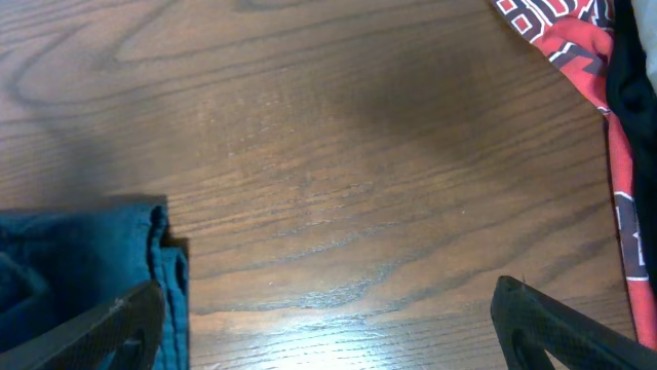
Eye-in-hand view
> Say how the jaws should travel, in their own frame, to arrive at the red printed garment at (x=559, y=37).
14.0 cm to the right; 6.9 cm up; 14.6 cm forward
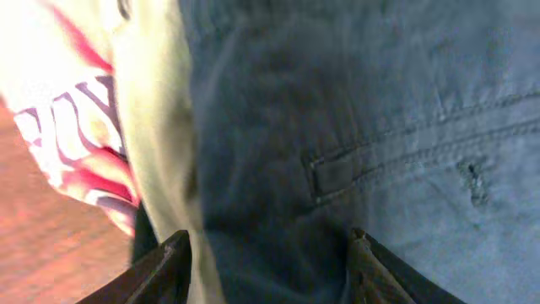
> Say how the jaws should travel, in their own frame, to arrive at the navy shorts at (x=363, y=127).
3.9 cm to the right; 3.4 cm up; 3.4 cm forward
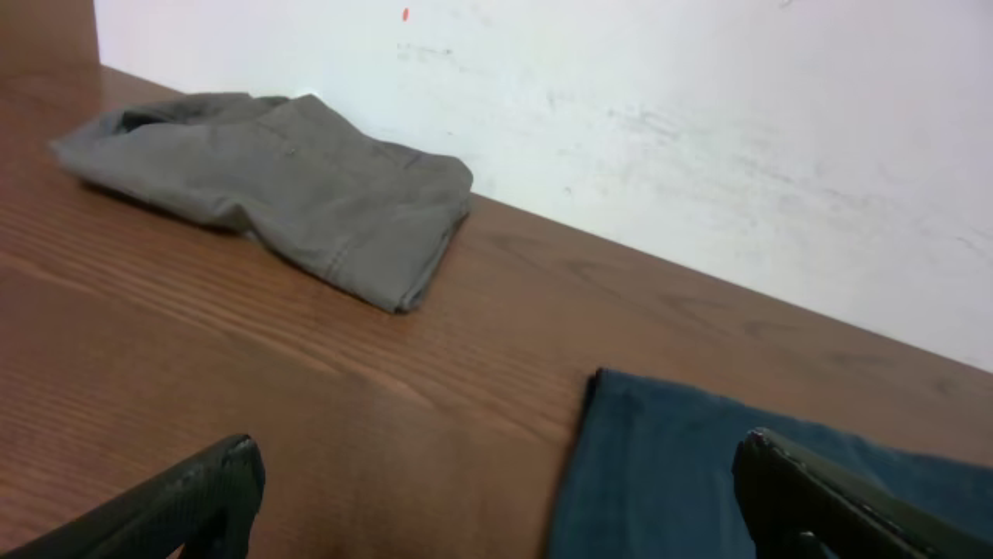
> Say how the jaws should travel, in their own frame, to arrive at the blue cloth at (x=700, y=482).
13.1 cm to the right; 18.9 cm down; 16.5 cm forward
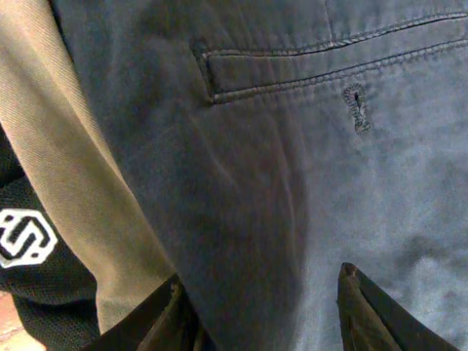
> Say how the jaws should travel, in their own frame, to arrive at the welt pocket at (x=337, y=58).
2.8 cm to the right; 6.1 cm up; 6.1 cm forward
